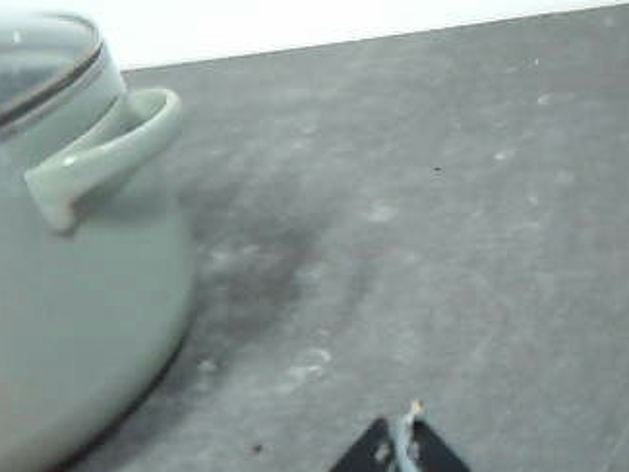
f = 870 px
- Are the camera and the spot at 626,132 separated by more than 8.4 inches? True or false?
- true
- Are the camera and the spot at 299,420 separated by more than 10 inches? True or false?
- true
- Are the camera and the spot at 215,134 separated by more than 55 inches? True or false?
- false
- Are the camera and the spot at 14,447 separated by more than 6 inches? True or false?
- true
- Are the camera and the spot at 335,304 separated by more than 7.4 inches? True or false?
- true
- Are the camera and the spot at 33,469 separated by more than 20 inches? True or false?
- false
